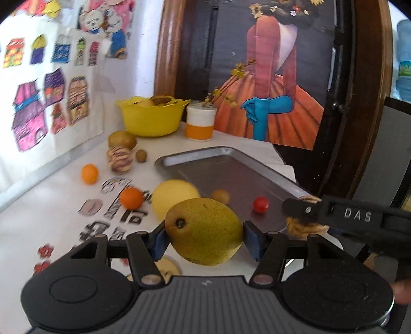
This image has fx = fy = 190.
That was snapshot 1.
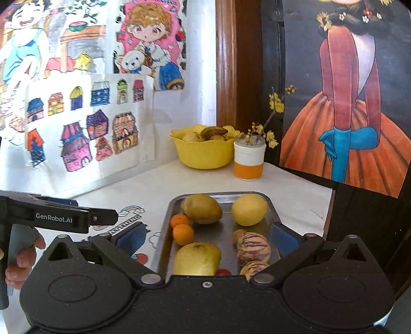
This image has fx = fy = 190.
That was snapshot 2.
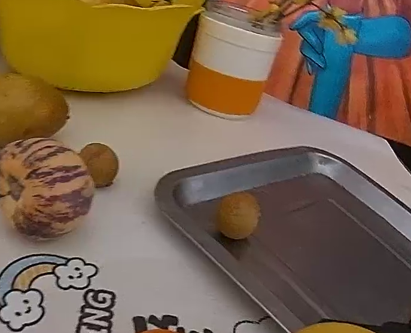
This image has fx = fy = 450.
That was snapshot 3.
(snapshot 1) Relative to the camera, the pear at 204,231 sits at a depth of 106 mm.
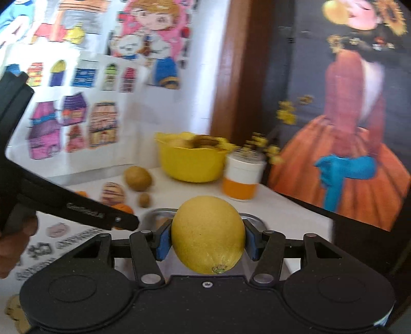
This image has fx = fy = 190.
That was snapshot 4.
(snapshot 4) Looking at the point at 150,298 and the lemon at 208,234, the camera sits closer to the point at 150,298.
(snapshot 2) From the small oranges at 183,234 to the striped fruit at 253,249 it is 107 mm.
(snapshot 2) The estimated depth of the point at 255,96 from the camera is 674 mm.
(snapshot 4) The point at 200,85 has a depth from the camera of 562 mm.
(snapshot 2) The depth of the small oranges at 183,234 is 273 mm.
